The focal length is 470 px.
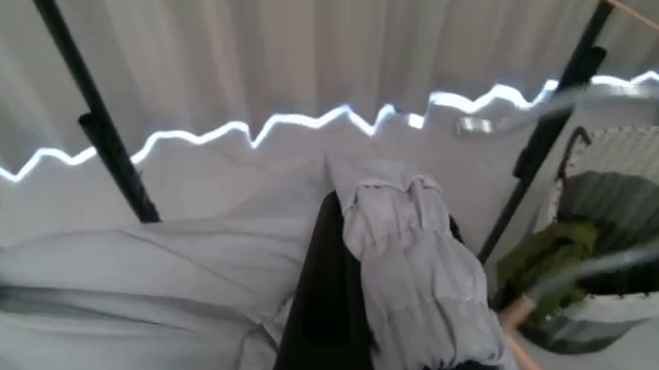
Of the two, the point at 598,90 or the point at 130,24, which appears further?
the point at 598,90

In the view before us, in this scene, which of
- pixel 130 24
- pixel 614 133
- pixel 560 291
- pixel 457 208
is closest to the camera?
pixel 560 291

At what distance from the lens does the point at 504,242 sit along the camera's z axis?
1325 mm

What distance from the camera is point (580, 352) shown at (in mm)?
1106

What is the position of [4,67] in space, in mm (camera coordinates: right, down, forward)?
(-894, -324, 1256)

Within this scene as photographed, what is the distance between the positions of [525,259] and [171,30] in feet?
3.527

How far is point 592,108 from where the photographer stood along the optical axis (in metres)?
1.708

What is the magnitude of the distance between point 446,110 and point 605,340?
36.73 inches

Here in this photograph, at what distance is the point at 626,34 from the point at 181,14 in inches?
57.05

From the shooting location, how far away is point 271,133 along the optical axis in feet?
5.309

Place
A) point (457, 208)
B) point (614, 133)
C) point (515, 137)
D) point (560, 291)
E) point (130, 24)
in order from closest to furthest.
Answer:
point (560, 291), point (614, 133), point (130, 24), point (457, 208), point (515, 137)

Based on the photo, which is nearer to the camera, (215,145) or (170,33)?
(170,33)

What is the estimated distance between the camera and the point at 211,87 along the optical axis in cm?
147.7

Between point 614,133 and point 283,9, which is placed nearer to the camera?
point 614,133

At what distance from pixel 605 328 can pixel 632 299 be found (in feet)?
0.570

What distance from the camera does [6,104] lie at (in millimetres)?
1356

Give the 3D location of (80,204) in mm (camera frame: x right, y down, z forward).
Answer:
(-784, 62, 1422)

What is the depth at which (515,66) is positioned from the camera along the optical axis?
1642 mm

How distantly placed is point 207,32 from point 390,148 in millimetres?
686

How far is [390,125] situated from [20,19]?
1.133 meters

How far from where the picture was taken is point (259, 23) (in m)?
1.333

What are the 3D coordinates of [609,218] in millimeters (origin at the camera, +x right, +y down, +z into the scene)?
(736, 89, 1204)

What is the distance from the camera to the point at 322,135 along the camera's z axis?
1.613 m
